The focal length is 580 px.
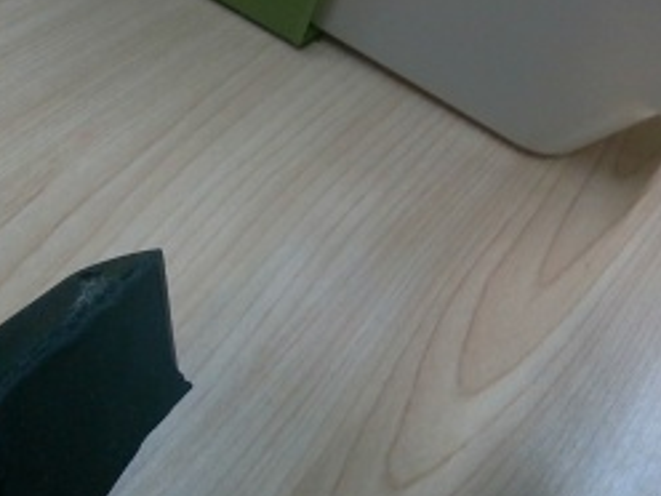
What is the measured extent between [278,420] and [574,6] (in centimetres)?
12.2

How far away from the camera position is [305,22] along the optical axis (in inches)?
7.78

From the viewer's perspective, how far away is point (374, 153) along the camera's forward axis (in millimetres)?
183

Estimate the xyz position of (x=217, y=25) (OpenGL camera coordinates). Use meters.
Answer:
(-0.041, 0.082, -0.220)

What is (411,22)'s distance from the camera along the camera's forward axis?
17.6cm

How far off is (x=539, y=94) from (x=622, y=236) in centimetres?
4.8

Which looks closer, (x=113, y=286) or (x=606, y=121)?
(x=113, y=286)

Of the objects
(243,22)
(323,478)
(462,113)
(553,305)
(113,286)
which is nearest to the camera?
(113,286)

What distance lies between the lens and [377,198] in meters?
0.173

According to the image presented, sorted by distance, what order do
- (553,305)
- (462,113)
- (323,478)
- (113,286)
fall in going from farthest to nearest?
(462,113), (553,305), (323,478), (113,286)

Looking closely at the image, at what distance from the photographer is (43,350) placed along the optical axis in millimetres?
65

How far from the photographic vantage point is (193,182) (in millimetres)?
180

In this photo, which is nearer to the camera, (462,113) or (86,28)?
(462,113)

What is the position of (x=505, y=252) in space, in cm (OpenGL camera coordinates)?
(5.0, -0.1, -16.1)

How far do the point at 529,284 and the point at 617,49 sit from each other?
0.064 m

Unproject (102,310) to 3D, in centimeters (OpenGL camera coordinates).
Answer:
(-2.7, -0.8, -7.3)

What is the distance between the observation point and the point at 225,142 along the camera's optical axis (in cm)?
18.8

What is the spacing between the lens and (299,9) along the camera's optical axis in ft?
0.637

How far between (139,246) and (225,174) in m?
0.033

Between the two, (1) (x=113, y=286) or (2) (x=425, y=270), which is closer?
(1) (x=113, y=286)

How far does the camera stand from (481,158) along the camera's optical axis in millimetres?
180

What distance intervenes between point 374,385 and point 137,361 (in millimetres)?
74
